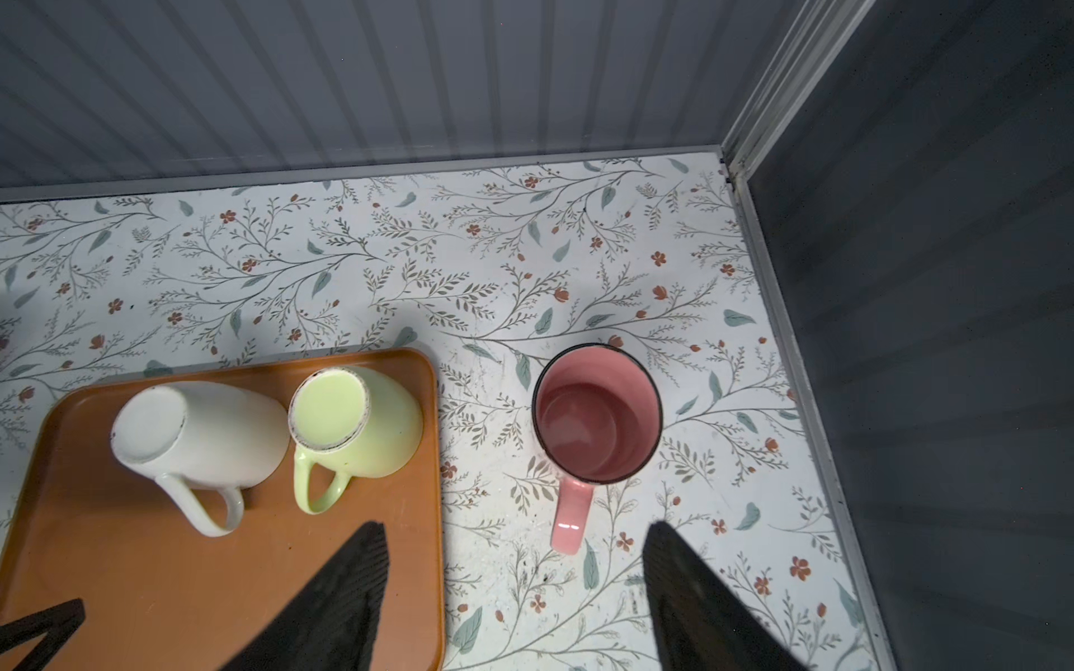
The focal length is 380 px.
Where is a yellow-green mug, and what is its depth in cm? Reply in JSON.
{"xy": [356, 425], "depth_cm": 26.0}
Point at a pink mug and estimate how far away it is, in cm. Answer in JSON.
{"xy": [598, 415], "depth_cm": 35.4}
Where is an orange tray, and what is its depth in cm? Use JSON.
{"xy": [180, 595], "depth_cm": 31.6}
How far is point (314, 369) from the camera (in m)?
0.381
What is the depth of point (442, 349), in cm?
39.1
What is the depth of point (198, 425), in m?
0.273
